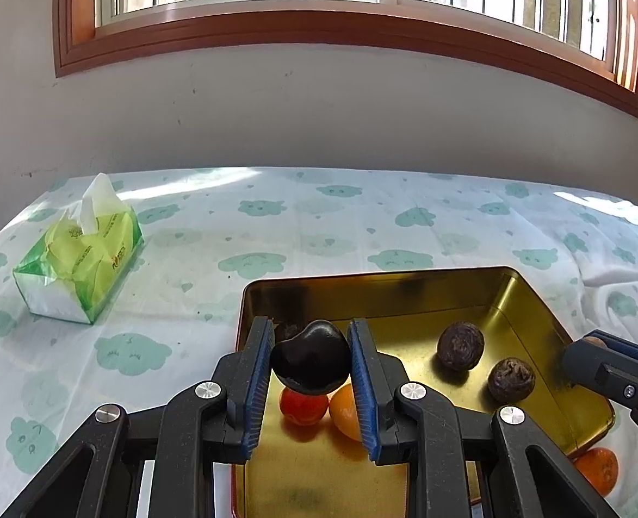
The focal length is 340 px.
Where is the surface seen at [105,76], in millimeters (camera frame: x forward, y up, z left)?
(539, 392, 464)

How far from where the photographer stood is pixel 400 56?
54.2 cm

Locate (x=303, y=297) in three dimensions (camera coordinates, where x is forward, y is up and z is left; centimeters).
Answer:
(25.7, -3.0, 1.2)

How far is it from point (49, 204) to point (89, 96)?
0.995 ft

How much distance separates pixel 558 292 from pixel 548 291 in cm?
1.5

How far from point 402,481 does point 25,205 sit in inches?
43.78

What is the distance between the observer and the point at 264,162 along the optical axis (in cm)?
66.8

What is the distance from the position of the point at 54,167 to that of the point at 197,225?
626 millimetres

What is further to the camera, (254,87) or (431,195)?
(254,87)

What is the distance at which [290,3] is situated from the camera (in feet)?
1.759

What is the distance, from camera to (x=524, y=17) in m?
0.623

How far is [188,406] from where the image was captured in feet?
0.239

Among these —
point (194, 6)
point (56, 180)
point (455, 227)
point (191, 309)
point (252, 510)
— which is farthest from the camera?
point (56, 180)

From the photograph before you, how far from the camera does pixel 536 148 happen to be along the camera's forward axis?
63.2 centimetres

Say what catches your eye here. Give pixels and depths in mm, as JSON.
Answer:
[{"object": "green tissue pack", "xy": [82, 263], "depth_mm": 244}, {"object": "dark glossy fruit", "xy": [310, 364], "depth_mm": 109}, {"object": "red fruit", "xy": [303, 407], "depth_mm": 189}, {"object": "gold tin tray", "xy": [514, 291], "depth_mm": 264}]

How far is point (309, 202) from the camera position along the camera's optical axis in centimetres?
45.9

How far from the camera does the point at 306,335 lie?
11.4 cm

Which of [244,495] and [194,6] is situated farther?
[194,6]
